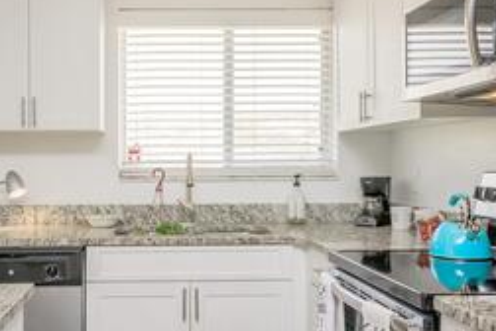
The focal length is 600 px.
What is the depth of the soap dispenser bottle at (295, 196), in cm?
320.2
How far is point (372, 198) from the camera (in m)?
3.182
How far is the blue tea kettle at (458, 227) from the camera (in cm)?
186.0
